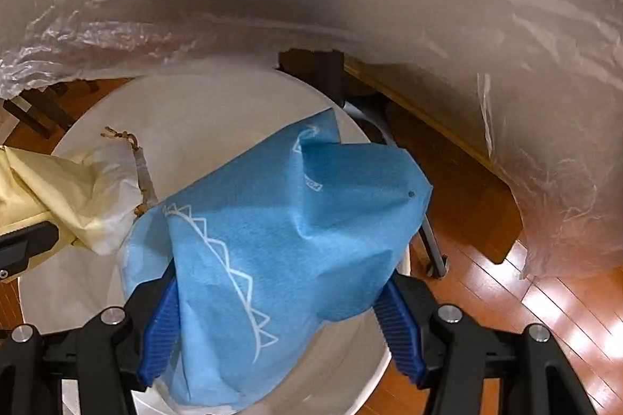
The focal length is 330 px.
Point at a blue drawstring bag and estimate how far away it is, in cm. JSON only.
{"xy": [290, 240], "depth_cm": 8.3}
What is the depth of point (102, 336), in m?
0.06
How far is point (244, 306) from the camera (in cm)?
8.4
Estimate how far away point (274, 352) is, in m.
0.09
